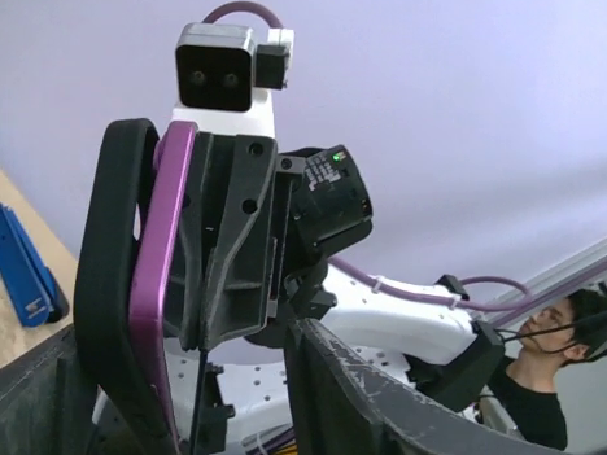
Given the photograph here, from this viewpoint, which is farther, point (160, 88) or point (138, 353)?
point (160, 88)

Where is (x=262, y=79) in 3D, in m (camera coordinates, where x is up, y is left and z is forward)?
(0.081, 0.024, 0.306)

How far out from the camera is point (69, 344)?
115 millimetres

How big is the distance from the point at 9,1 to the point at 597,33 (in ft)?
2.358

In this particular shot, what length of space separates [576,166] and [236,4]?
0.488 metres

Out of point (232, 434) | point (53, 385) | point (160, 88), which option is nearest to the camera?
point (53, 385)

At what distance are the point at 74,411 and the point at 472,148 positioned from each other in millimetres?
718

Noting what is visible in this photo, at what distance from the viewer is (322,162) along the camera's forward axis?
378 mm

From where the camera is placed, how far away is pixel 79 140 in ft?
2.347

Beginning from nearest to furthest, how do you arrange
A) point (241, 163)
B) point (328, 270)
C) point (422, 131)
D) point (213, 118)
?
point (241, 163) < point (213, 118) < point (328, 270) < point (422, 131)

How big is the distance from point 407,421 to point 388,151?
693mm

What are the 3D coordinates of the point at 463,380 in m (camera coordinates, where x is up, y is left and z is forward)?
(-0.143, -0.146, 0.542)

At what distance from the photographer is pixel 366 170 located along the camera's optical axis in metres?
0.764

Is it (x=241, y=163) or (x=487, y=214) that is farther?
(x=487, y=214)

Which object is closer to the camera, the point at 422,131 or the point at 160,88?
the point at 160,88

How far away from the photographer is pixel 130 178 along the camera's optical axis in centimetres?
13.2

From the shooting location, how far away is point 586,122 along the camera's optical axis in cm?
76.6

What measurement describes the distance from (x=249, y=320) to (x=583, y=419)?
3.186 m

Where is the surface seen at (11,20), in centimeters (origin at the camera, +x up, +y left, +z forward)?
(26.2, 36.8, 65.7)

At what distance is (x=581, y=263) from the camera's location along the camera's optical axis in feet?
2.726

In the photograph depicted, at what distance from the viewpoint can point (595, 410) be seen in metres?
2.974

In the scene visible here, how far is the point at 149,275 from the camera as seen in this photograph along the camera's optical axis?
4.74 inches

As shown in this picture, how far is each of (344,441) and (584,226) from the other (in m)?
0.816
